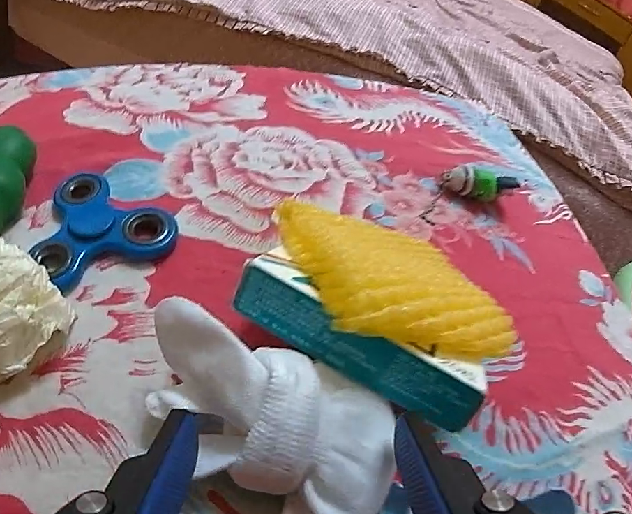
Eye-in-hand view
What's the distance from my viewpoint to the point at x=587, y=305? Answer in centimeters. 22.6 centimeters
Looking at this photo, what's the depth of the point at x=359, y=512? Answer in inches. 4.1 inches
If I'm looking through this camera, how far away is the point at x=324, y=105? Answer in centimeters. 29.9 centimeters
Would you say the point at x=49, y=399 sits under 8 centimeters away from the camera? No
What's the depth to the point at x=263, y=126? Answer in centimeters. 26.4 centimeters
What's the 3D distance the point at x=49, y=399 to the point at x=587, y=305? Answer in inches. 11.1 inches
